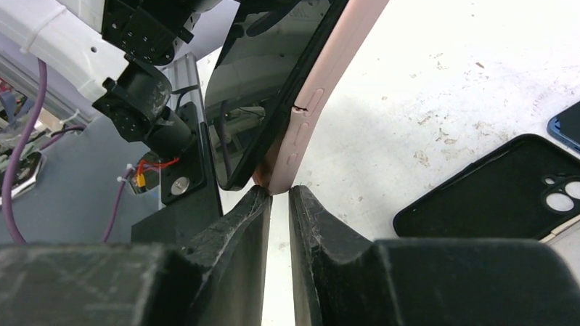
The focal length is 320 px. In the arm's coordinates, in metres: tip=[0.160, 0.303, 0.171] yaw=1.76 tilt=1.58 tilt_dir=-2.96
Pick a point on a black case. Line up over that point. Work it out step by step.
Black case: at (503, 192)
Where the gripper would land: (278, 189)
Error right in the picture ~ 0.132 m
Error up in the picture ~ 0.062 m
Picture right, in the arm's axes = (cos(yaw), sin(yaw)) = (cos(1.76), sin(1.76)) = (-0.188, 0.982)
Picture up, in the arm's axes = (-sin(yaw), cos(yaw)) = (-0.982, -0.188)
Move = error right * picture right + error up * picture up = 0.132 * (-0.188, 0.982) + 0.062 * (-0.982, -0.188) = (-0.086, 0.118) m
Goal = tip + move = (0.160, 0.303) + (-0.086, 0.118) = (0.074, 0.421) m
Distance to move = sqrt((-0.086)**2 + 0.118**2) = 0.146 m
Lined up to begin with (within 0.02 m)? 0.146 >= 0.02, so no
